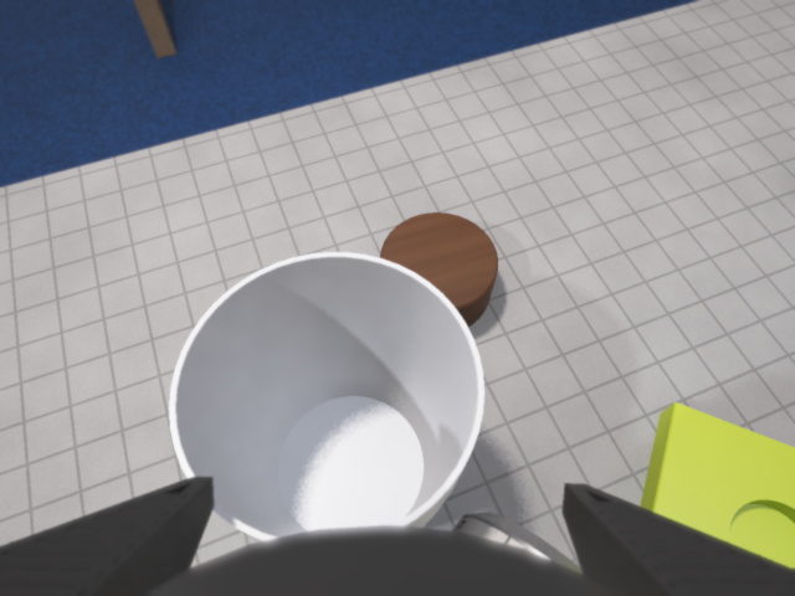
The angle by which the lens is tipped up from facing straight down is 30 degrees.
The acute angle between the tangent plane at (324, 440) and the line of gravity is 90 degrees.
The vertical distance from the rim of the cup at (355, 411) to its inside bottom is 7.6 cm.
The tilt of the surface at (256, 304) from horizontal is 89 degrees.
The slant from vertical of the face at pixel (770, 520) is 90 degrees.
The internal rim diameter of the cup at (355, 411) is 6.7 cm.
